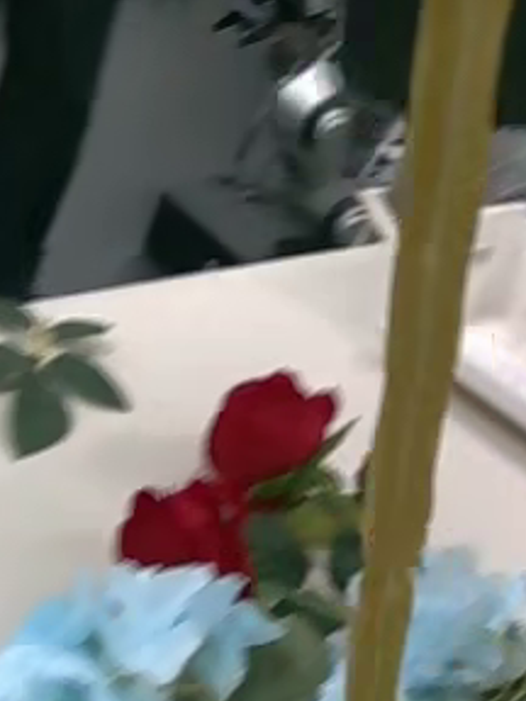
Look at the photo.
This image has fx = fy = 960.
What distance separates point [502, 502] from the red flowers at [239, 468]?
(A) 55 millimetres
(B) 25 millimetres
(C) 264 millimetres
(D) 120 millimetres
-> (C) 264 millimetres
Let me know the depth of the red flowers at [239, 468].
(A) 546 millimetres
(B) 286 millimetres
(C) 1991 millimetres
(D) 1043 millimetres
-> (A) 546 millimetres
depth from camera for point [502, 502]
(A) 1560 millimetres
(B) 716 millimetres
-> (B) 716 millimetres
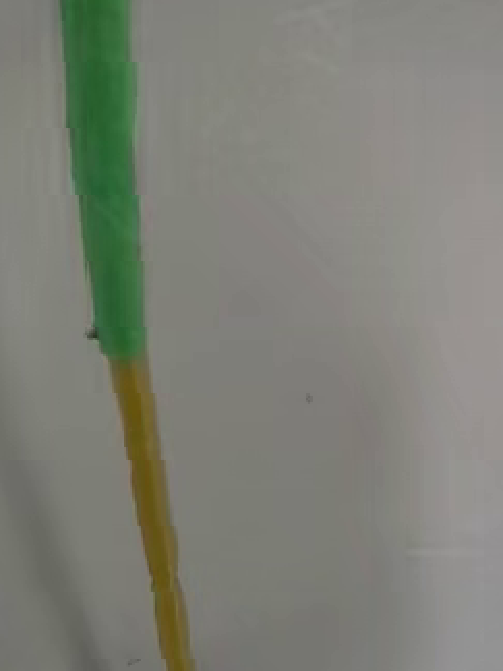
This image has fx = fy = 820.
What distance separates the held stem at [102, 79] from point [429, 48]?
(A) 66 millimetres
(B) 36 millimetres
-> (B) 36 millimetres
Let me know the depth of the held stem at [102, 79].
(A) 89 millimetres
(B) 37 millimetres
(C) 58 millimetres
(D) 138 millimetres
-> (A) 89 millimetres
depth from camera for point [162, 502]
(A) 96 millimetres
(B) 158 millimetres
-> (A) 96 millimetres
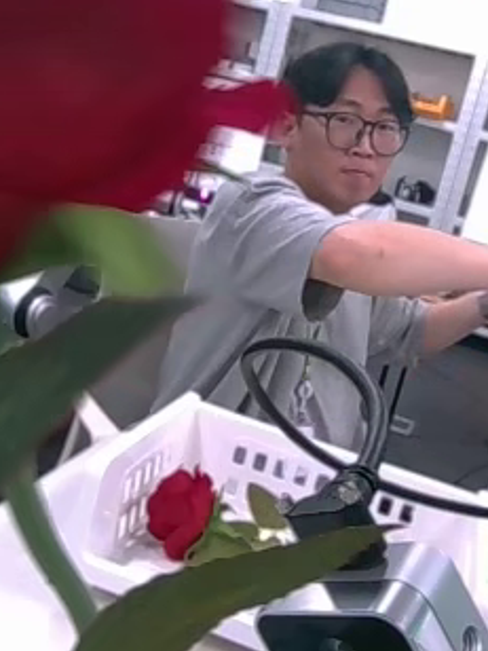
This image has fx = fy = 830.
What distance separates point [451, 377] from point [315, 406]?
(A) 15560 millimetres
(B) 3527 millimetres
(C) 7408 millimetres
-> (B) 3527 millimetres
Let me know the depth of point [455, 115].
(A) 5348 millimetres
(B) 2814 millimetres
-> (A) 5348 millimetres
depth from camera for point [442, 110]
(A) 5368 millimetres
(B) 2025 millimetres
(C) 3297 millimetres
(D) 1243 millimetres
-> (A) 5368 millimetres
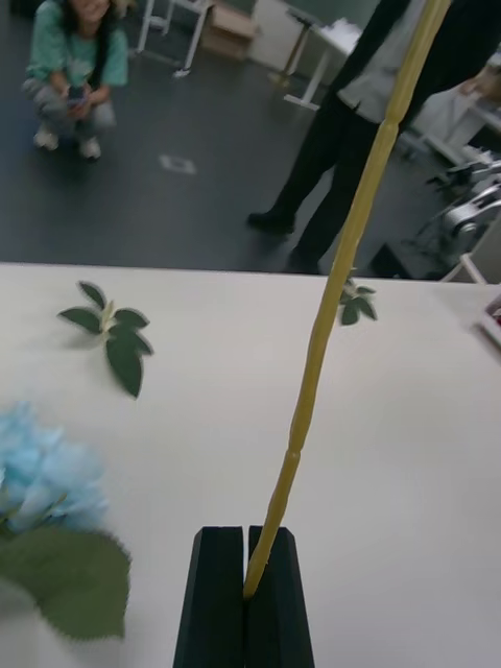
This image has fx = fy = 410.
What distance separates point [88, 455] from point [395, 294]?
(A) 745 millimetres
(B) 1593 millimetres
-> (A) 745 millimetres
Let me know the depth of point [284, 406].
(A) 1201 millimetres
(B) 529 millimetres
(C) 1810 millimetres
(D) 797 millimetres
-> (B) 529 millimetres
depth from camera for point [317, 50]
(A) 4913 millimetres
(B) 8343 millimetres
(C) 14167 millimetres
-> (A) 4913 millimetres
